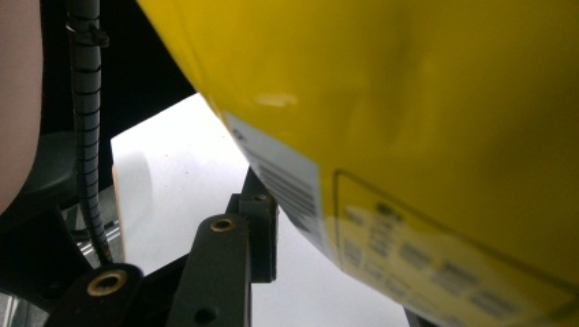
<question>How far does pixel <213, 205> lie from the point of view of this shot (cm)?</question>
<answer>25.7 cm.</answer>
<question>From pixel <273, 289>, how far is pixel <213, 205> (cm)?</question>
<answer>9.5 cm.</answer>
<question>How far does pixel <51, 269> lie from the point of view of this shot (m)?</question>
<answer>0.315 m.</answer>
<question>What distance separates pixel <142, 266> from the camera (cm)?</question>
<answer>23.6 cm.</answer>
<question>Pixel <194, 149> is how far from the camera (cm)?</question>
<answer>31.4 cm.</answer>
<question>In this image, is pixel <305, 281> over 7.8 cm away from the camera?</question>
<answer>Yes.</answer>
